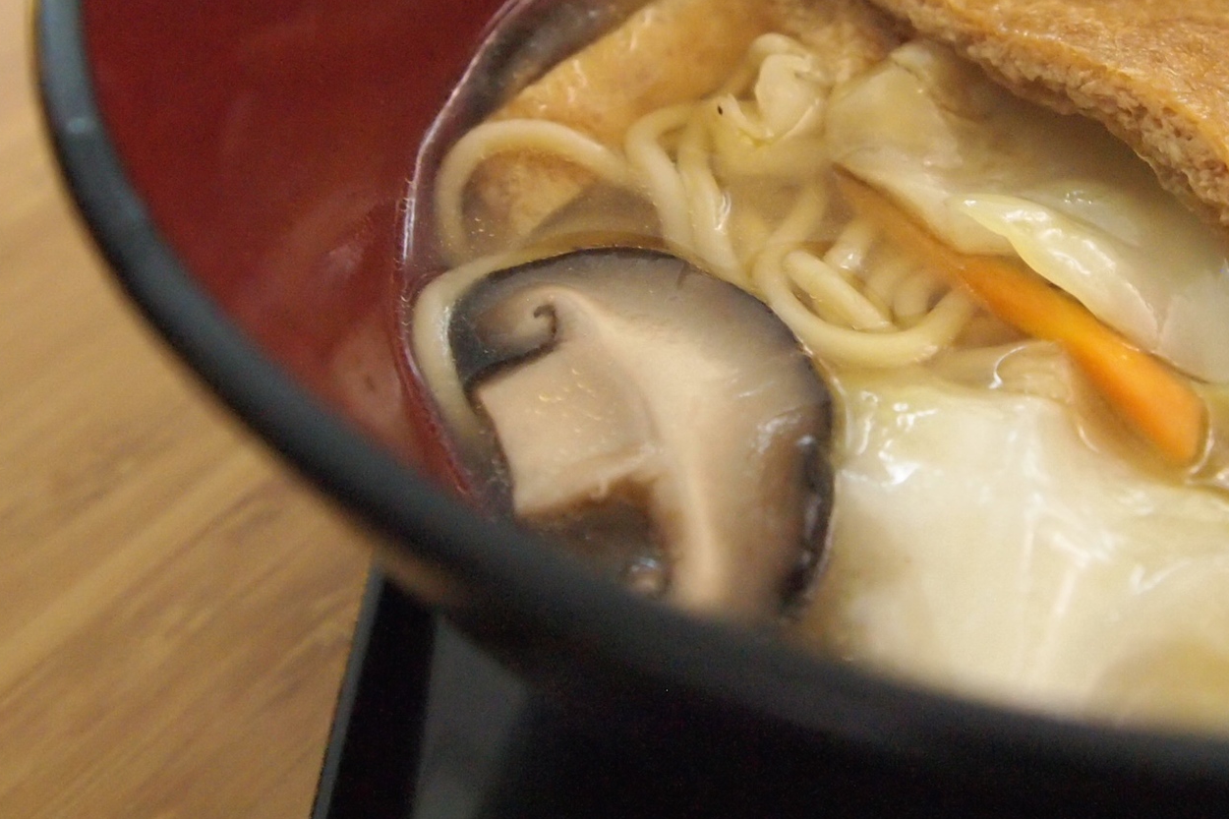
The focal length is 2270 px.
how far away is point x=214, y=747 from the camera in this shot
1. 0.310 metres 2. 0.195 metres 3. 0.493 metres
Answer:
2
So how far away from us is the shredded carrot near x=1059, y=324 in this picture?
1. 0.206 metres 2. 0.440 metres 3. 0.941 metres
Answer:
1
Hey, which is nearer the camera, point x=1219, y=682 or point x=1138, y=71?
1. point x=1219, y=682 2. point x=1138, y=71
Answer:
1
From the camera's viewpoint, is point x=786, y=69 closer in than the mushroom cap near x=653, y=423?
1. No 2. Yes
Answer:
1
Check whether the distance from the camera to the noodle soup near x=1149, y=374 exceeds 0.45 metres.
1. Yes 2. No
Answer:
2
